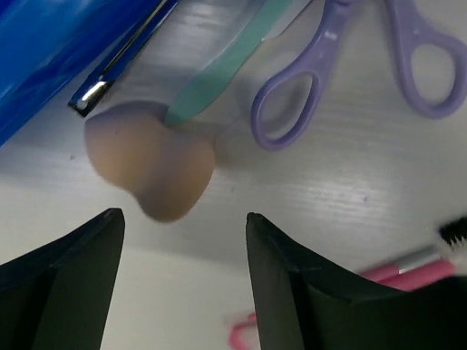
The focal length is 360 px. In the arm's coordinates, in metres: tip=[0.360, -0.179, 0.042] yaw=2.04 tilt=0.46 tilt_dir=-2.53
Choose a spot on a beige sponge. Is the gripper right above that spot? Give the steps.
Beige sponge: at (150, 162)
Spot straight below the gripper: (182, 219)
Error right in the picture ≈ -0.012 m
Error up in the picture ≈ 0.024 m
Picture right, in the arm's axes = (cos(yaw), sin(yaw)) = (cos(2.04), sin(2.04)) = (-0.452, 0.892)
Picture up, in the arm's axes = (-sin(yaw), cos(yaw)) = (-0.892, -0.452)
Move = error right · picture right + error up · picture up = -0.012 · (-0.452, 0.892) + 0.024 · (-0.892, -0.452) = (-0.016, -0.022) m
Goal = tip + move = (0.360, -0.179) + (-0.016, -0.022) = (0.344, -0.201) m
Distance to move = √((-0.016)² + (-0.022)²) = 0.027 m
Lined up (within 0.02 m)? 0.027 ≥ 0.02, so no
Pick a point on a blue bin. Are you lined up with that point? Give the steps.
Blue bin: at (6, 49)
Spot straight below the gripper: (182, 219)
Error right in the picture ≈ -0.031 m
Error up in the picture ≈ 0.071 m
Picture right, in the arm's axes = (cos(yaw), sin(yaw)) = (cos(2.04), sin(2.04)) = (-0.452, 0.892)
Picture up, in the arm's axes = (-sin(yaw), cos(yaw)) = (-0.892, -0.452)
Move = error right · picture right + error up · picture up = -0.031 · (-0.452, 0.892) + 0.071 · (-0.892, -0.452) = (-0.049, -0.060) m
Goal = tip + move = (0.360, -0.179) + (-0.049, -0.060) = (0.311, -0.239) m
Distance to move = √((-0.049)² + (-0.060)²) = 0.077 m
Lined up (within 0.02 m)? 0.077 ≥ 0.02, so no
